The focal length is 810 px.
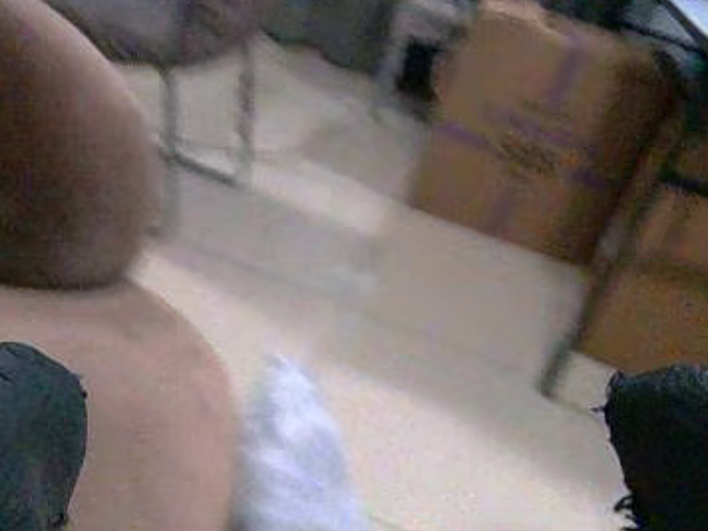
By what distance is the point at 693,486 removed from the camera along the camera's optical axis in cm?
8.4

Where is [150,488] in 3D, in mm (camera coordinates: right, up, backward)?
(-165, -180, -636)

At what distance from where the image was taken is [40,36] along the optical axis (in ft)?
2.60

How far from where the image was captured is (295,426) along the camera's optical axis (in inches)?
31.48

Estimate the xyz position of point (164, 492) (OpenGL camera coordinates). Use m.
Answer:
(-0.155, -0.184, -0.641)

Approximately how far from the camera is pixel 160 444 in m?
0.68

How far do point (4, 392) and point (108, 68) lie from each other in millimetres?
829

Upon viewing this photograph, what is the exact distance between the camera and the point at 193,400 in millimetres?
754

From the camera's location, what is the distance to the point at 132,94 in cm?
85.8

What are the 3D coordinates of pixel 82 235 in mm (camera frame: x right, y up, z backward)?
(-284, 30, -832)

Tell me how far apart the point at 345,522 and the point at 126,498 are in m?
0.24

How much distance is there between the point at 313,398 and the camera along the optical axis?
33.66 inches

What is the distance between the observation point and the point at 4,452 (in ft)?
0.23

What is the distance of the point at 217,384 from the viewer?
801 millimetres
